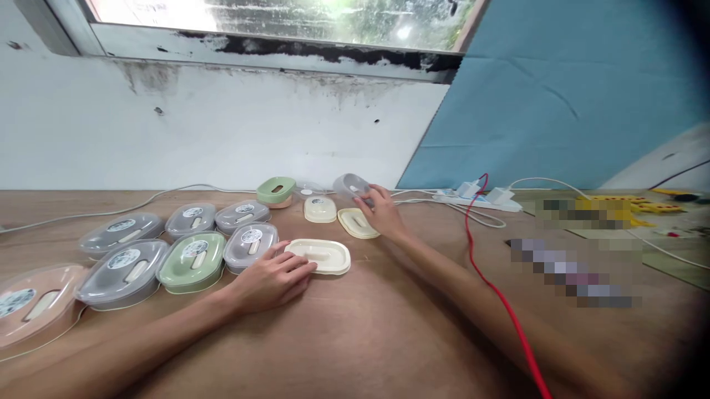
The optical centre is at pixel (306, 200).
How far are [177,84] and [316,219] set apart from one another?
53.5 centimetres

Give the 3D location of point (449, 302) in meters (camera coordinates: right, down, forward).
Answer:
(0.234, 0.221, 0.287)

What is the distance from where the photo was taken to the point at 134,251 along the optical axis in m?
0.31

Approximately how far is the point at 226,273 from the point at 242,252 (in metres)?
0.06

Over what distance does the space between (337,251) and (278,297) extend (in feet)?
0.53

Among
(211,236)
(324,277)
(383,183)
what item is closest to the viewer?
(324,277)

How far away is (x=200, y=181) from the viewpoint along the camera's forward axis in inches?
22.60

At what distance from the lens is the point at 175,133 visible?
0.48 m

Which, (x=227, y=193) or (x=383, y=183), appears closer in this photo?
(x=227, y=193)

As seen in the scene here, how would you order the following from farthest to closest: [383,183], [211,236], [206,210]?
[383,183] > [206,210] > [211,236]

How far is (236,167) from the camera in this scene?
56.1cm

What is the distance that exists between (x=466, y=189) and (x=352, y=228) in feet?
1.54

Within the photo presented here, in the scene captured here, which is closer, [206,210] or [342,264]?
[342,264]

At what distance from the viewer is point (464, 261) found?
1.240 feet

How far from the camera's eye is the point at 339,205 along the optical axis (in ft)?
2.10

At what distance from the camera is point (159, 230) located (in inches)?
15.88

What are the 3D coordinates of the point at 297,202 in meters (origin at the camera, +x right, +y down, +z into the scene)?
(-0.029, 0.010, 0.556)

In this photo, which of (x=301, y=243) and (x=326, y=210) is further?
(x=326, y=210)

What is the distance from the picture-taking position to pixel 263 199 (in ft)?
1.58

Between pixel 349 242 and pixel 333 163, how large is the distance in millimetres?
336

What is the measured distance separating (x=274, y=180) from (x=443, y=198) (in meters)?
0.58

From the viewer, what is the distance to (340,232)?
44.0cm

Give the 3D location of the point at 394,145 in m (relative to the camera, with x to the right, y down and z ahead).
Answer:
(0.276, -0.226, 0.553)
